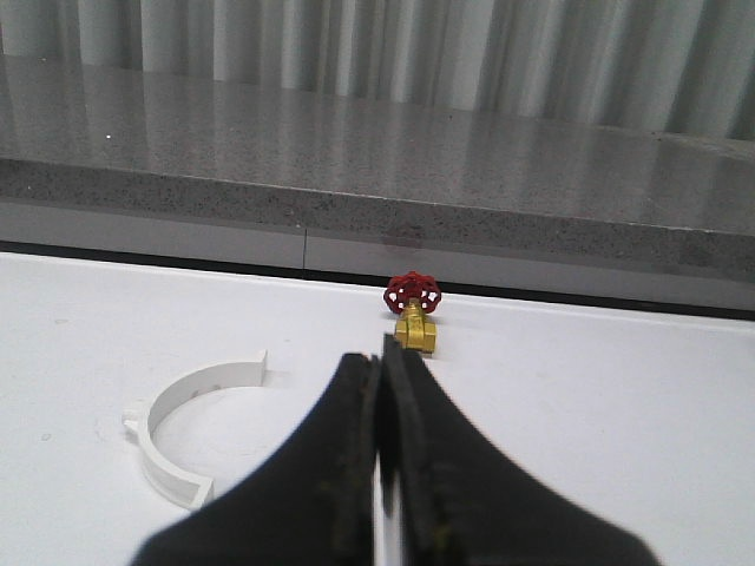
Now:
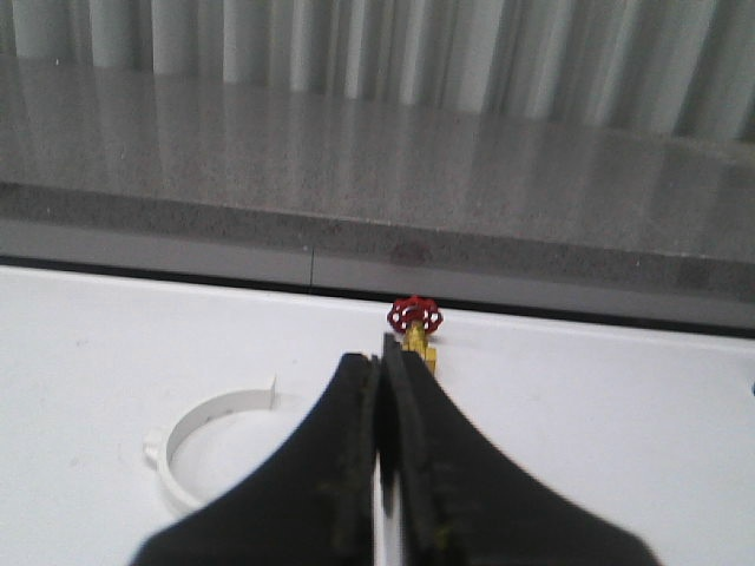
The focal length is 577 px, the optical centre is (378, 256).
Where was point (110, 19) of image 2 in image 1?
[98, 16]
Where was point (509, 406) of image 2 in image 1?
[512, 382]
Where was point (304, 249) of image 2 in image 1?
[297, 228]
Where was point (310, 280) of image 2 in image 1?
[303, 263]
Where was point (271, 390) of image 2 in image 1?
[262, 365]
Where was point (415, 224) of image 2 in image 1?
[412, 200]
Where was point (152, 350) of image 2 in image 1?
[136, 328]
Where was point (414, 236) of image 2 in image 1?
[411, 213]
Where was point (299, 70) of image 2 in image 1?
[290, 66]
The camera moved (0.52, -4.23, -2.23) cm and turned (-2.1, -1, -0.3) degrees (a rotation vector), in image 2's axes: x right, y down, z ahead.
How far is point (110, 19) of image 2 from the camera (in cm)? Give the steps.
In image 1: (98, 16)
Lens distortion: small
Without the rotation = (98, 16) rotated by (2.1, 1, 0.3) degrees = (107, -9)
Parallax in y = -9 - 19 = -28 px
Pixels from centre = -9 - 256 = -265 px
Depth = (focal length * move down - pixels from centre * move ahead) / parallax = (577 * (-4.23) - (-265) * (-2.23)) / (-28) = (-2440.71 - 590.95) / (-28) = -3031.66 / (-28) = 108.3 cm
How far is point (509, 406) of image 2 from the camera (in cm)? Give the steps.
In image 1: (512, 382)
Lens distortion: small
Without the rotation = (512, 382) rotated by (2.1, 1, 0.3) degrees = (521, 361)
Parallax in y = 361 - 406 = -45 px
Pixels from centre = 361 - 256 = 105 px
Depth = (focal length * move down - pixels from centre * move ahead) / parallax = (577 * (-4.23) - 105 * (-2.23)) / (-45) = (-2440.71 - (-234.15)) / (-45) = -2206.56 / (-45) = 49.0 cm
